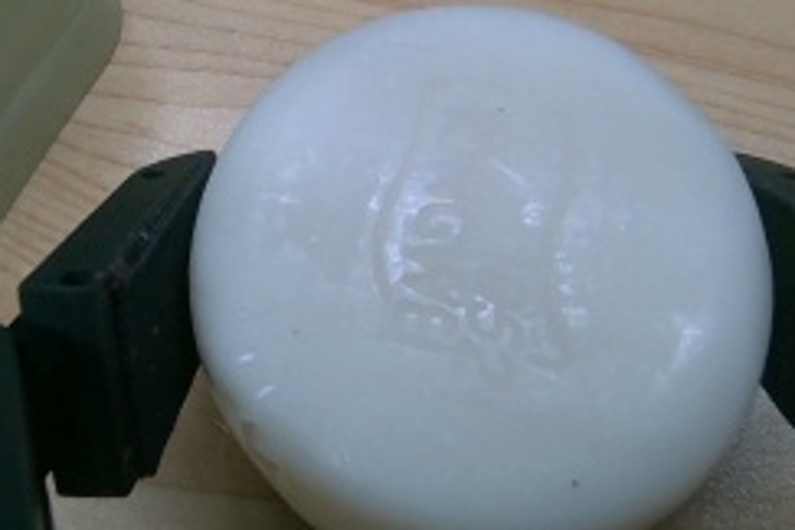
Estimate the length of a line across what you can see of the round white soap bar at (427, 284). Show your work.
Actual span ~ 5.8 cm
Endpoints: (194, 284), (767, 284)
Span in the image = 767 - 194 = 573 px
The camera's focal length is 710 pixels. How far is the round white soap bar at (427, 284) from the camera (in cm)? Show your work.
Depth = focal length * actual span / span in the image = 710 * 5.8 / 573 = 7.2 cm
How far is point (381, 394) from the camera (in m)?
0.065
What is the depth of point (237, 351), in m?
0.069
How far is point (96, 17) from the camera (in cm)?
12.3
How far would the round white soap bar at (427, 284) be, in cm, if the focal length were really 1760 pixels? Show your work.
Depth = focal length * actual span / span in the image = 1760 * 5.8 / 573 = 17.8 cm
